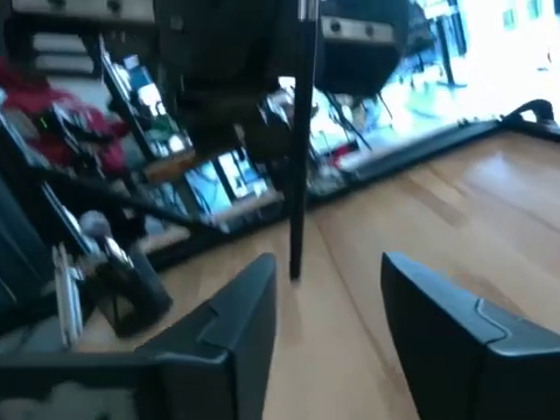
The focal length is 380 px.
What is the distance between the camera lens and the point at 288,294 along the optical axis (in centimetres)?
44.6

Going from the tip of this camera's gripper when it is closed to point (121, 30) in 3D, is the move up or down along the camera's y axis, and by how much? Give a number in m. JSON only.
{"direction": "up", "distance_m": 0.090}

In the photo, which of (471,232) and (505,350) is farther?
(471,232)

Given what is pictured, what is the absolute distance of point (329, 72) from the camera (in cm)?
19.5

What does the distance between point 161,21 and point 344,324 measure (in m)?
0.30

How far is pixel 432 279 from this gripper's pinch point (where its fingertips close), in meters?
0.03

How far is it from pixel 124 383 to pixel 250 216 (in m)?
0.62

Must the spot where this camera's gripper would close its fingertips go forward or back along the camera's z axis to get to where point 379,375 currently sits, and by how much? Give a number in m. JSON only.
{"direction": "forward", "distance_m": 0.190}

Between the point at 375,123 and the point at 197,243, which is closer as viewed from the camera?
the point at 197,243

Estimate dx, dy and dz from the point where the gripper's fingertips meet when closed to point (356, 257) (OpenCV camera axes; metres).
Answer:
(0.077, 0.040, 0.351)

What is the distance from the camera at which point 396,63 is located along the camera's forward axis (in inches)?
7.85

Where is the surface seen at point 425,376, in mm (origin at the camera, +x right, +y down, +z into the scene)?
(31, 35, 78)

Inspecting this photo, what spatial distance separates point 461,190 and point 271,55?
430 mm

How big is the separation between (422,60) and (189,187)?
3732 mm

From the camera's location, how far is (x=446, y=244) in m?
0.41

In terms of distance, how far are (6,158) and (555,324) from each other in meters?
0.68

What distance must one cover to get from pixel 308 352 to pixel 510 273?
19.9cm

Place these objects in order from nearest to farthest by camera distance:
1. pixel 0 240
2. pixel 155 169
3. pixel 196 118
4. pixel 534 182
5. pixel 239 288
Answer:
pixel 239 288 < pixel 196 118 < pixel 534 182 < pixel 155 169 < pixel 0 240

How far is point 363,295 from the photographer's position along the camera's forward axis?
0.39 metres

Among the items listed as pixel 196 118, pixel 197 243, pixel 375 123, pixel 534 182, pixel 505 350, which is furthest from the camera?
pixel 375 123

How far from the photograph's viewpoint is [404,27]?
0.636 feet

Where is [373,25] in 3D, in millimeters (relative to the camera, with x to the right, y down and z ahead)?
(49, -95, 193)

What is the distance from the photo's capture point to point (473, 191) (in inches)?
19.05

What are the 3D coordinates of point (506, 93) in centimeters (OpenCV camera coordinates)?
(200.5, -102.5, 323.4)

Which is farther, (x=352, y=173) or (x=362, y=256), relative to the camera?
(x=352, y=173)

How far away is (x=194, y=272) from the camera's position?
598 mm

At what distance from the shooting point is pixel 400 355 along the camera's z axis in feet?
0.30
